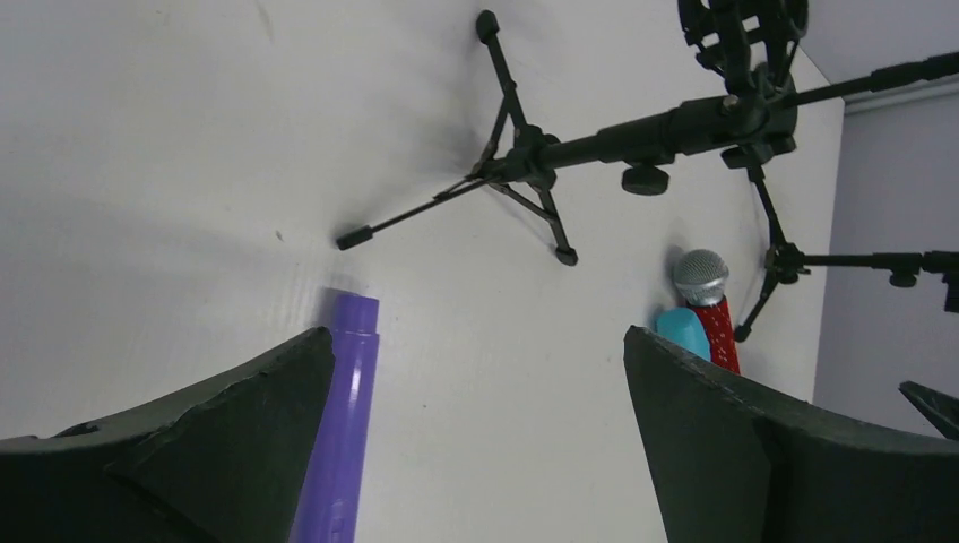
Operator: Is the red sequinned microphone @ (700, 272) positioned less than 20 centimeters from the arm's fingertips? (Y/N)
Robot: N.
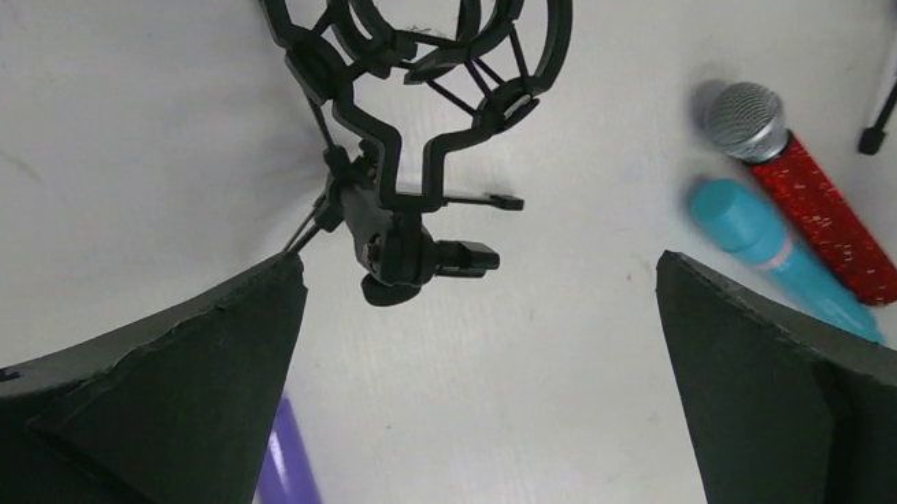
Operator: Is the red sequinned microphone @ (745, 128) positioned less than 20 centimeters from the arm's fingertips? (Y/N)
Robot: N.
